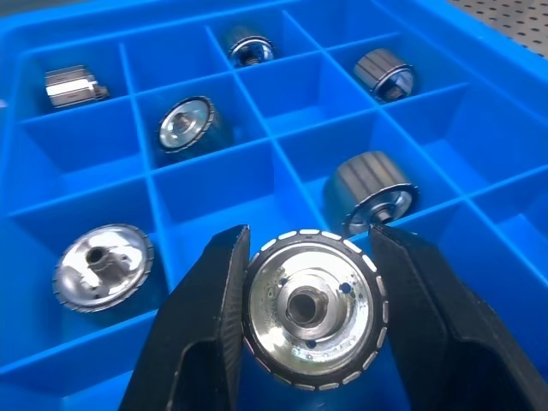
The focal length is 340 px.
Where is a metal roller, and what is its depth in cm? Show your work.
Location: (368, 190)
Edges: (325, 207), (405, 176)
Apparent size = √((405 - 325)² + (207 - 176)²) = 86 px
Real size ≈ 3.4 cm
Depth = focal length · real size / apparent size = 340 · 3.4 / 86 = 13.4 cm
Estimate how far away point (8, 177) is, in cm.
12.5
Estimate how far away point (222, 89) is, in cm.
17.8
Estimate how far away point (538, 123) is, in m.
0.136
